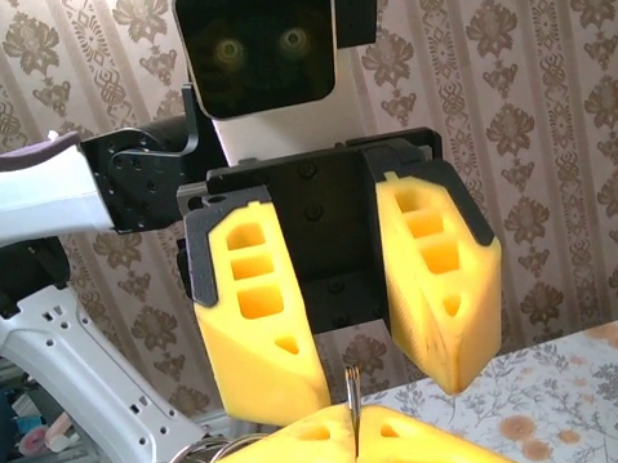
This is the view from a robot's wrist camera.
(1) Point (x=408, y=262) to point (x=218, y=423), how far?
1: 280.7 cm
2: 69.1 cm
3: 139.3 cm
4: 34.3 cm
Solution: 2
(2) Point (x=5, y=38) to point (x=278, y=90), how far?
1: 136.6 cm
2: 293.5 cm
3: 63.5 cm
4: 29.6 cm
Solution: 3
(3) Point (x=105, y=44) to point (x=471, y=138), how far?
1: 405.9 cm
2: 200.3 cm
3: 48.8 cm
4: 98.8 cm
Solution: 3
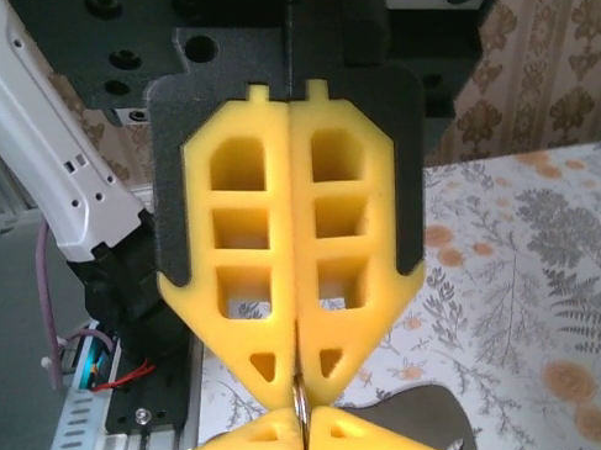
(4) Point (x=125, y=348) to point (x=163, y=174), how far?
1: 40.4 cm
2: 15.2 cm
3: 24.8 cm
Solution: 1
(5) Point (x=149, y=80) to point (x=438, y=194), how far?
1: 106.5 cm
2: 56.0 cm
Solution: 2
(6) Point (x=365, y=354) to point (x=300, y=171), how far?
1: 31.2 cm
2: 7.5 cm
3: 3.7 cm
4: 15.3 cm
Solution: 3
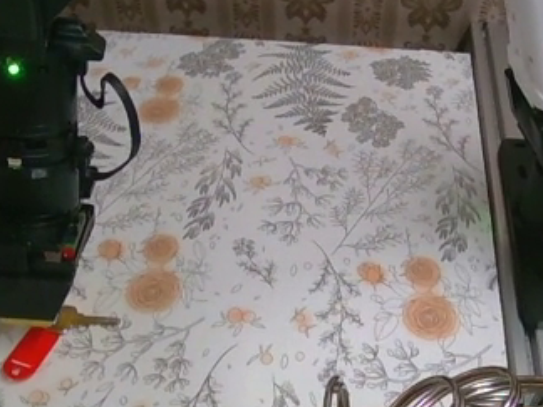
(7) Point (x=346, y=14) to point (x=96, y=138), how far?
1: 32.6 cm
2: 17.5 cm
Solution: 1
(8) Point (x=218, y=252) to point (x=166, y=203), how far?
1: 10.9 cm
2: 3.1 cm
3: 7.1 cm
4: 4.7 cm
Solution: 3
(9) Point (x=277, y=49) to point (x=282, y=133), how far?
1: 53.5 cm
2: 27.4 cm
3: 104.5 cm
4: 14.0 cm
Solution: 4
